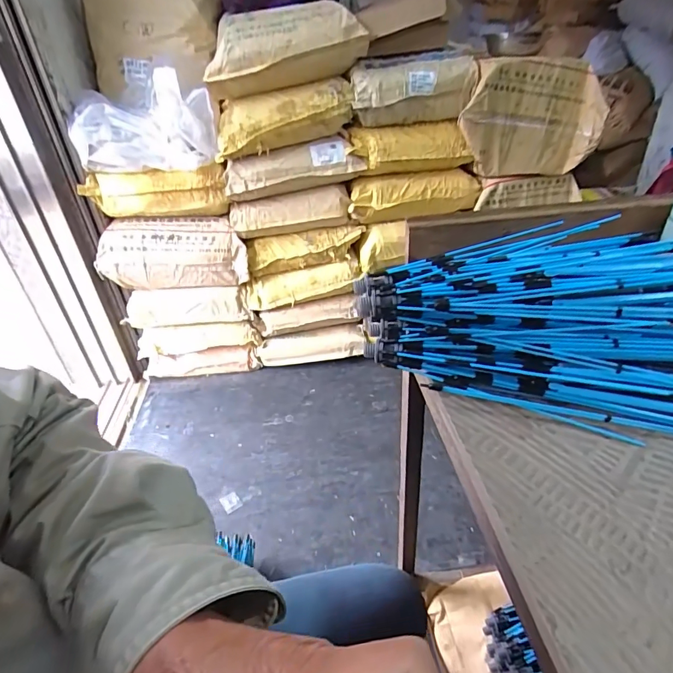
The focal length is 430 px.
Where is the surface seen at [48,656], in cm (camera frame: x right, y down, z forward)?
(-13.1, 14.6, 19.5)

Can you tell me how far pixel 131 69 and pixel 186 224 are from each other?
18.58 inches

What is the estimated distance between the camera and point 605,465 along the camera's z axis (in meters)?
0.313

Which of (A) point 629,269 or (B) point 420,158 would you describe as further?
(B) point 420,158

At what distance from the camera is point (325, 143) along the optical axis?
126.2 cm

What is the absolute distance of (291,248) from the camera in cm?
143.2

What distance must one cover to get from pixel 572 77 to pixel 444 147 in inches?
14.97

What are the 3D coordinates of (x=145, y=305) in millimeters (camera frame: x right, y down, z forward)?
(-646, -104, 1447)

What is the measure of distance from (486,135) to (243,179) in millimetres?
731

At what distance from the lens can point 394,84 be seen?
1219mm

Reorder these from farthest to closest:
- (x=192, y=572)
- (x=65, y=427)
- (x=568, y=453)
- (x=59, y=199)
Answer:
(x=59, y=199) → (x=568, y=453) → (x=65, y=427) → (x=192, y=572)

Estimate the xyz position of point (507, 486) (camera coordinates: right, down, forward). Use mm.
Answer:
(121, 107, 303)

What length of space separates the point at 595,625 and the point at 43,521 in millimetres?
291

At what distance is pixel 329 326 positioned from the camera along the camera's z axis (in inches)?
61.91

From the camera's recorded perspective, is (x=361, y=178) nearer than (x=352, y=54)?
No

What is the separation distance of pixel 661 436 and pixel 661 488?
54mm

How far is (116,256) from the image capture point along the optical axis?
1.327m

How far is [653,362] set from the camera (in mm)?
339

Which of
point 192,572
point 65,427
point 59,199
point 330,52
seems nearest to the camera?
point 192,572

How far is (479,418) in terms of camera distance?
359 mm

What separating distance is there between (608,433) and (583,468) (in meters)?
0.047

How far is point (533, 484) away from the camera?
30.2 centimetres

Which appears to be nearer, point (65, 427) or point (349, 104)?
point (65, 427)
